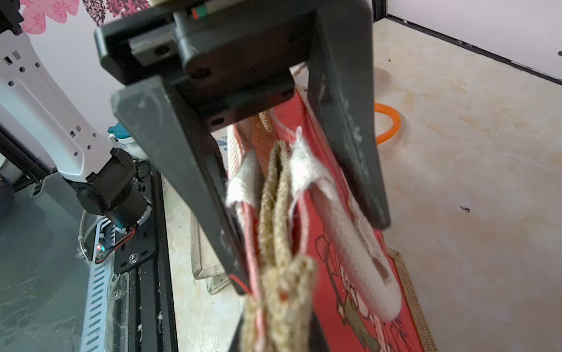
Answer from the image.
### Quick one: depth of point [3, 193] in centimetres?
In this image, the depth of point [3, 193] is roughly 64.7 cm.

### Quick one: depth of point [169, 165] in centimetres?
In this image, the depth of point [169, 165] is roughly 9.8 cm.

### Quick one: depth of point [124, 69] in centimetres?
In this image, the depth of point [124, 69] is roughly 10.9 cm.

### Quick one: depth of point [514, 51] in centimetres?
In this image, the depth of point [514, 51] is roughly 55.1 cm.

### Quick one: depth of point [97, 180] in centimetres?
In this image, the depth of point [97, 180] is roughly 41.8 cm.

